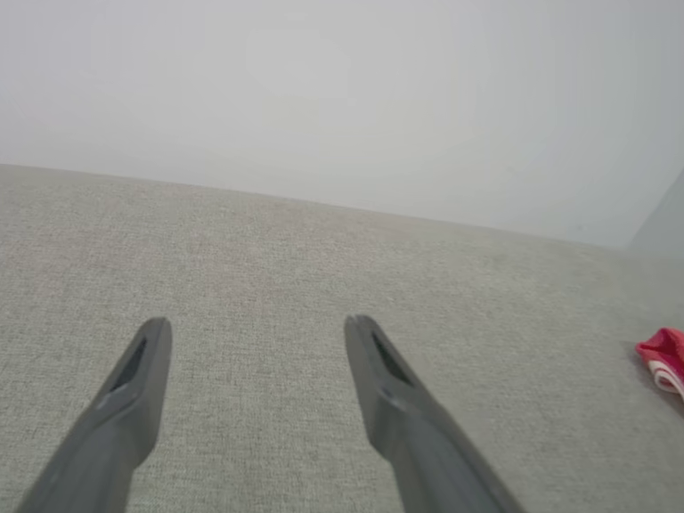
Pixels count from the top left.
The difference in camera distance, the spot at x=497, y=130 minus the spot at x=106, y=159, is 12 centimeters.
When the spot at x=538, y=51 and the spot at x=195, y=318 are compared by distance to the camera, the closer is the spot at x=195, y=318.
The spot at x=96, y=65 has a depth from the camera of 46 centimeters.
In this image, the depth of the spot at x=630, y=244 is roughly 82 centimeters.
The distance from the camera to the spot at x=339, y=145 comes out to 59 centimeters.
The direct distance between the spot at x=630, y=244 and the spot at x=96, y=65 works out to 86 centimeters.
The vector from the spot at x=195, y=318 to the spot at x=106, y=159 has a length of 38 centimeters.
